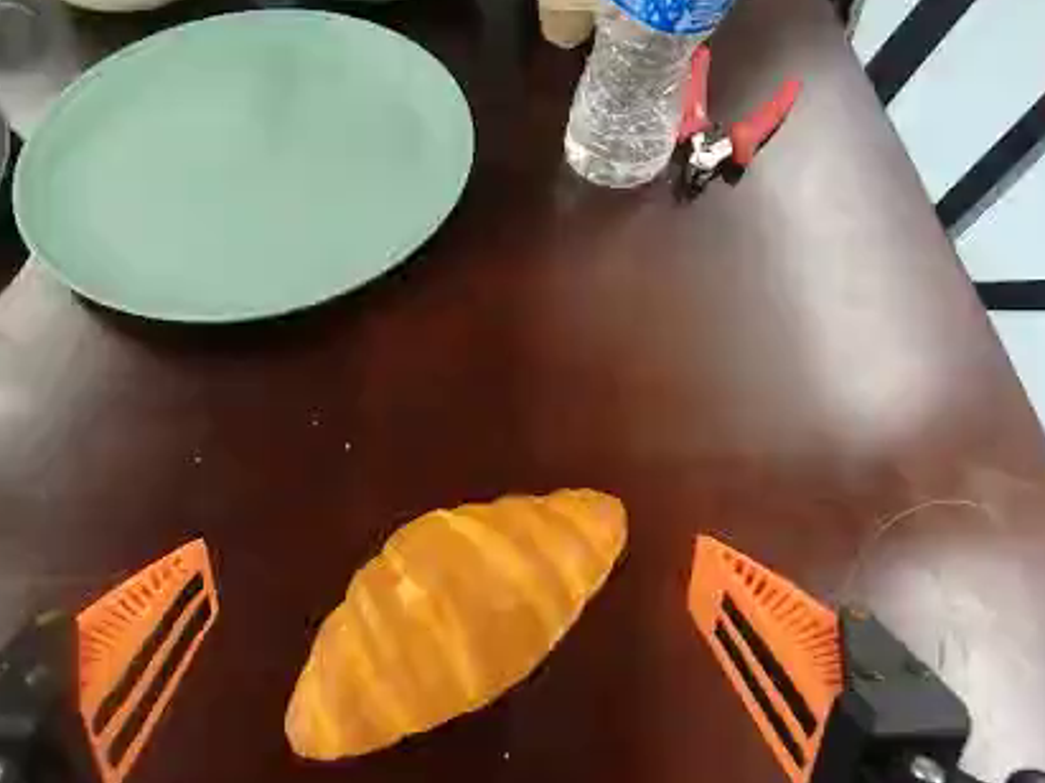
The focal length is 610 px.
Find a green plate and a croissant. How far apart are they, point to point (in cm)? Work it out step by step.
Green plate: at (250, 163), depth ~ 34.5 cm
Croissant: at (474, 591), depth ~ 19.8 cm
Gap in the image plane ~ 23.9 cm
Depth gap = 34.5 - 19.8 = 14.7 cm
Straight-line distance = sqrt(gap in the image plane**2 + depth gap**2) = sqrt(23.9**2 + 14.7**2) = 28.1 cm
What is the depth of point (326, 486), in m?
0.261
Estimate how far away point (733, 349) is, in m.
0.292
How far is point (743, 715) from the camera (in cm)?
21.9
